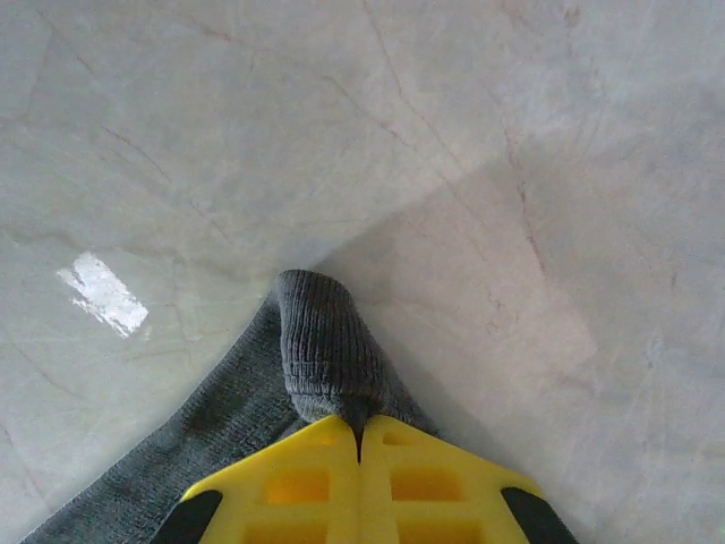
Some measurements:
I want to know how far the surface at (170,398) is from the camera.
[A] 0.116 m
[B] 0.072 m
A
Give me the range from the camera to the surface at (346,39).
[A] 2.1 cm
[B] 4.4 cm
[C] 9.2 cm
C
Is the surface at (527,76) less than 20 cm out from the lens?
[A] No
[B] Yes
B
